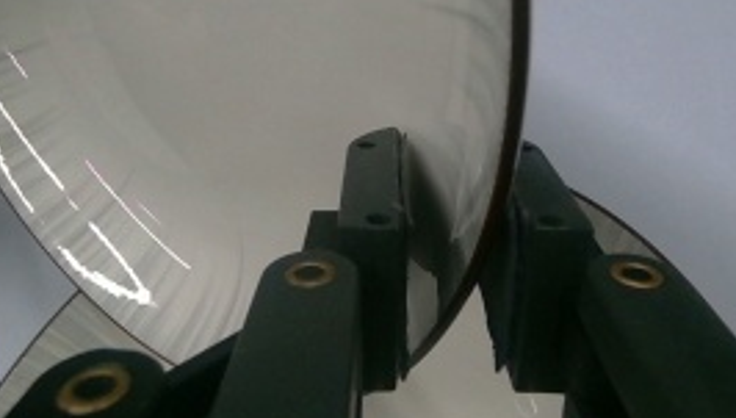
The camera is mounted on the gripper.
Which one is closer to the lens, the spot at pixel (706, 76) or the spot at pixel (327, 84), in this image? Tell me briefly. It's the spot at pixel (327, 84).
How far back from the lens is the plate @ (247, 45)? Tell me briefly. Roughly 5.5 inches.
Give me the depth of the spot at pixel (120, 59). Tell me briefly. About 6.3 inches from the camera.
Estimate depth: the spot at pixel (178, 341). Tell me briefly. Close to 6.8 inches.
